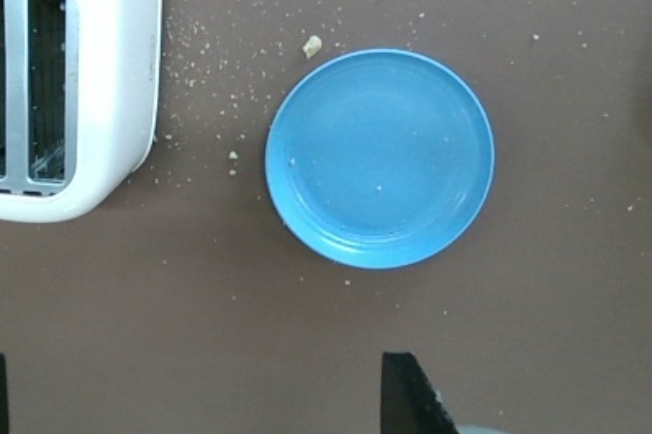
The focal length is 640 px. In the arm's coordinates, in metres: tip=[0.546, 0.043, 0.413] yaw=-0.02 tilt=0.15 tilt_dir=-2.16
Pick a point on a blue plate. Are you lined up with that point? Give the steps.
Blue plate: at (379, 159)
Where the gripper would land: (262, 95)
Offset right in the image ~ 0.104 m
Offset up in the image ~ -0.058 m
Image right, in the arm's axes = (cos(yaw), sin(yaw)) = (cos(-0.02), sin(-0.02)) = (1.000, -0.020)
Image up, in the arm's axes = (-sin(yaw), cos(yaw)) = (0.020, 1.000)
Move = offset right * image right + offset up * image up = 0.104 * (1.000, -0.020) + (-0.058) * (0.020, 1.000) = (0.103, -0.060) m
Target = tip + move = (0.546, 0.043) + (0.103, -0.060) = (0.649, -0.017) m
Length of the move = sqrt(0.103**2 + (-0.060)**2) = 0.119 m
Lined up (within 0.02 m)? 0.119 >= 0.02, so no
